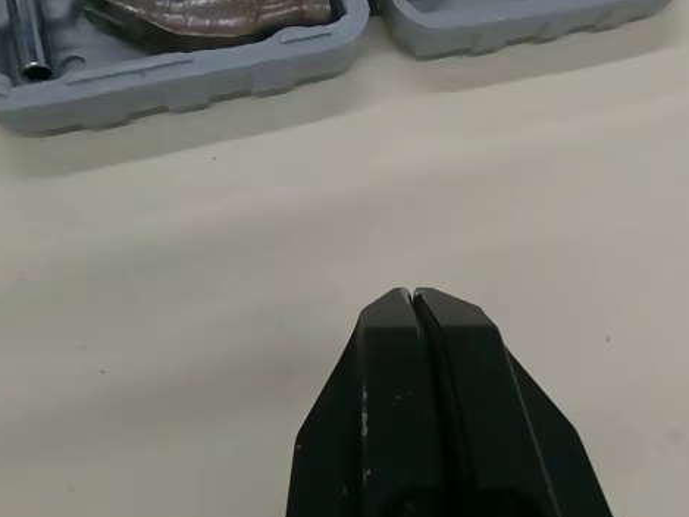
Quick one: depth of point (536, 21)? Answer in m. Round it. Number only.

0.19

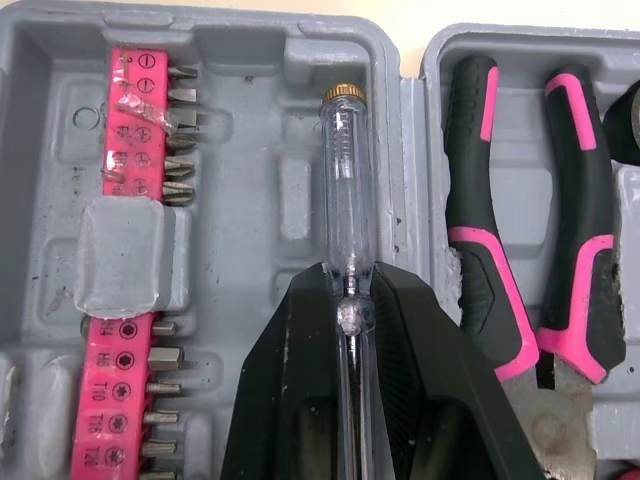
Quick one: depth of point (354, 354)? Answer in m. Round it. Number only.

0.10

